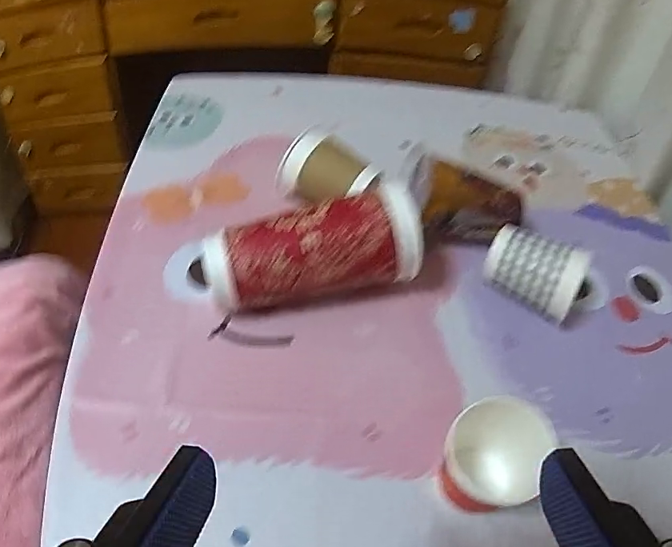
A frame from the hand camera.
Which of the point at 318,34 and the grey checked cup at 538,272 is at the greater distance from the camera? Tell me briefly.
That's the point at 318,34.
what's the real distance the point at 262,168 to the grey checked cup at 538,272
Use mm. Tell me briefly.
The distance is about 380 millimeters.
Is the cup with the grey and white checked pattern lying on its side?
Yes, it is.
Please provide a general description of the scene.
Several cups of different colours and patterns are scattered on a table whose covering shows pastel cartoon faces. A wooden piece of furniture with drawers stands behind the table, and pale draped fabric hangs at the upper right. The dark tips of a gripper are visible along the lower edge.
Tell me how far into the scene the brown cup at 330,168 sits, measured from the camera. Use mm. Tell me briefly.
Estimated at 561 millimeters.
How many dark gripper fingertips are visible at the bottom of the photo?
There are two dark gripper fingertips visible.
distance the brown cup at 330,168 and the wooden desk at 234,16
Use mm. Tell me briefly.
Roughly 905 millimeters in a straight line.
